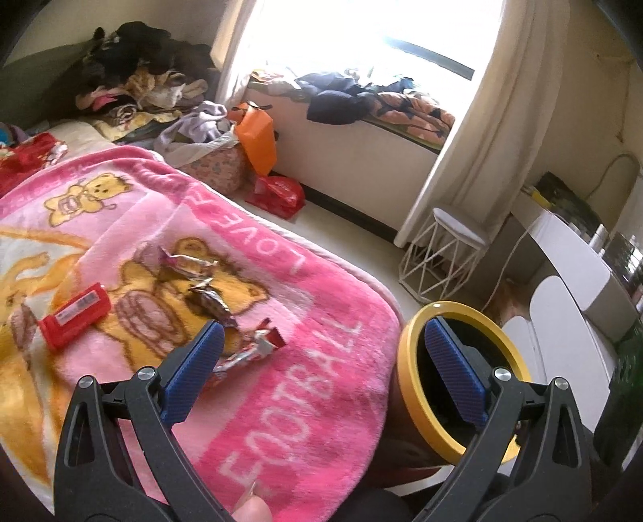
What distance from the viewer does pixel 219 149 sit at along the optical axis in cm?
116.4

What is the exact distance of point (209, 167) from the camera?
3.923ft

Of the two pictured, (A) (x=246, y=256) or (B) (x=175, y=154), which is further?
(B) (x=175, y=154)

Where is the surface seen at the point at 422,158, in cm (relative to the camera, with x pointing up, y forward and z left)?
(55.0, 123.7, -56.5)

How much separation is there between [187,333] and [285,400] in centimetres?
11.8

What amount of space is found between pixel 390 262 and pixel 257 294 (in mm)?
1188

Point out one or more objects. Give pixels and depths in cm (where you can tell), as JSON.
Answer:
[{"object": "dark foil wrapper", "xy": [210, 301], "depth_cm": 24.4}, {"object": "red packet", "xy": [76, 321]}, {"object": "white wire-legged stool", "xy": [446, 256]}, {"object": "orange bag", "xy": [256, 136], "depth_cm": 126.8}, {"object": "red plastic bag", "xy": [277, 193], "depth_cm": 140.5}, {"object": "pink blanket", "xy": [306, 321], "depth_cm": 29.0}]

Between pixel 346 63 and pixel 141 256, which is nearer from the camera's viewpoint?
pixel 141 256

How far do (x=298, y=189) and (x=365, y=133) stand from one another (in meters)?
0.544

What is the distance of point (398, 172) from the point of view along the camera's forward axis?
1.340 metres

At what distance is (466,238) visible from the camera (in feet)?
3.063

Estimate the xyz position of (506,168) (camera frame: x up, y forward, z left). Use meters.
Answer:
(0.459, 0.969, -0.971)

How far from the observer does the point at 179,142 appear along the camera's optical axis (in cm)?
110.0

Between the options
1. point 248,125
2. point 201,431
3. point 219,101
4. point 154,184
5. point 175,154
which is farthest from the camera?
point 219,101

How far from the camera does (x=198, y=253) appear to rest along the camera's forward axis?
30.3 cm

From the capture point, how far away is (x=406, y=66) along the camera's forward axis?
1.512m

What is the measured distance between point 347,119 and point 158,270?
1.329m

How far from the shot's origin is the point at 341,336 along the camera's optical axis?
28.4 centimetres
